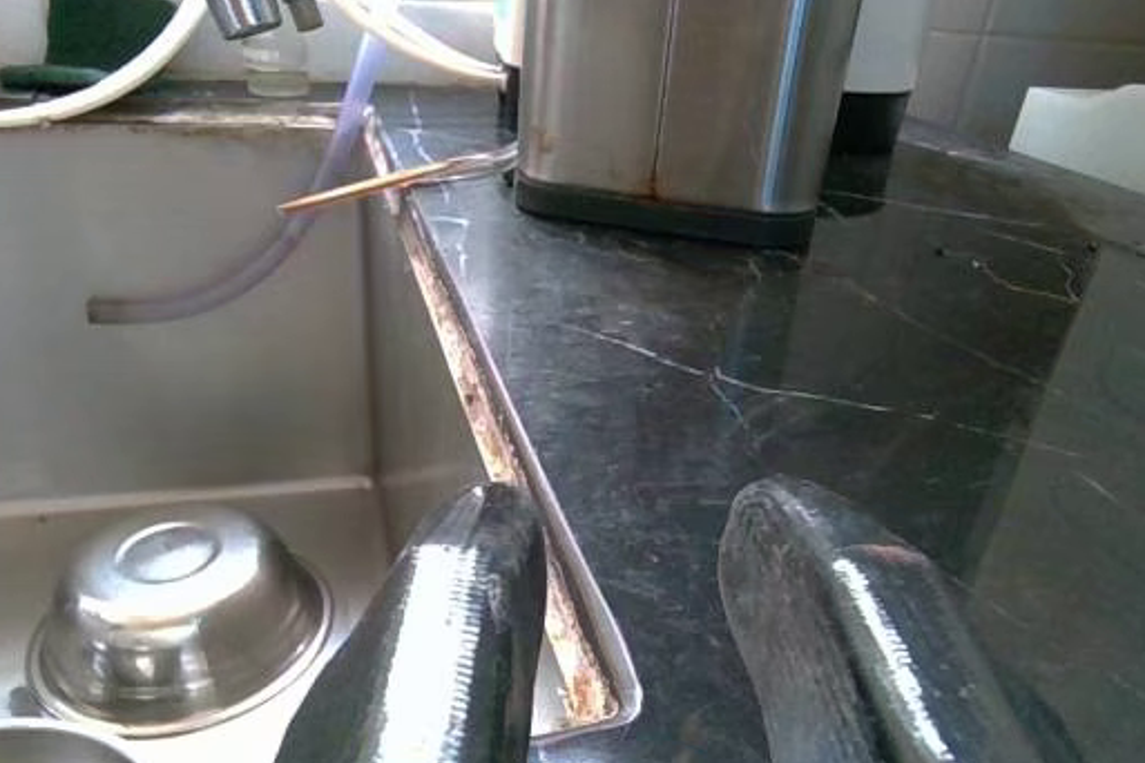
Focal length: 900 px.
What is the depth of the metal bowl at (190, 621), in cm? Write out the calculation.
Actual size ≈ 13.4 cm
Edges: (43, 621), (329, 621)
Size in pixels = 329 - 43 = 286 px
Depth = focal length × actual size / size in pixels = 900 × 13.4 / 286 = 42.2 cm
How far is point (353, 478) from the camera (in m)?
0.559
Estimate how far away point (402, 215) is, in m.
0.338
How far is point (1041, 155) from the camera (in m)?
0.545
